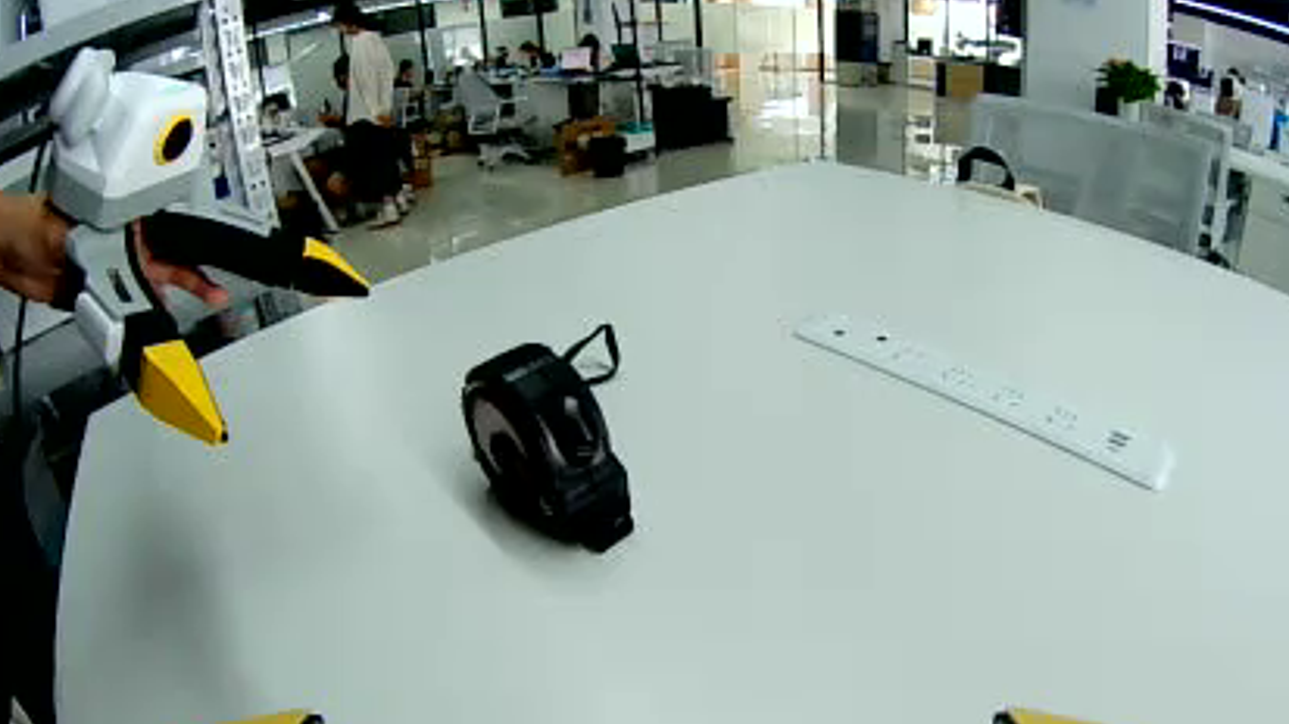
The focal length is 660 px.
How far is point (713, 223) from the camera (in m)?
0.792
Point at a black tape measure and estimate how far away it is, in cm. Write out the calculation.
Location: (538, 429)
Endpoints: (537, 344), (553, 534)
Size in pixels = √((553 - 537)² + (534 - 344)²) = 191 px
True size ≈ 9.4 cm
Distance = focal length · true size / size in pixels = 660 · 9.4 / 191 = 32.5 cm
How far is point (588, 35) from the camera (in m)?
5.047
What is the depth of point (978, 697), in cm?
22.7
